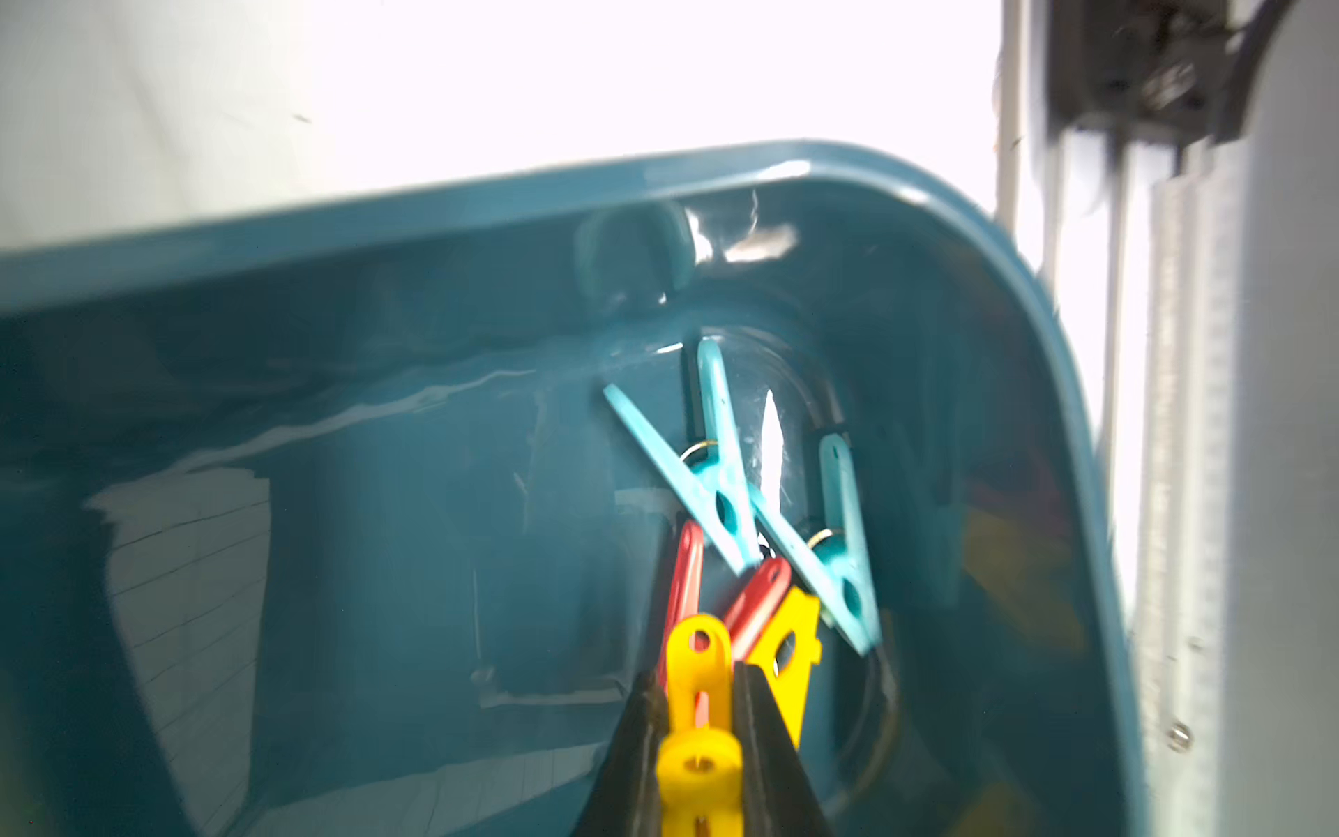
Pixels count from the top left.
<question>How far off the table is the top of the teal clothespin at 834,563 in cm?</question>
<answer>Its top is 1.6 centimeters up.</answer>
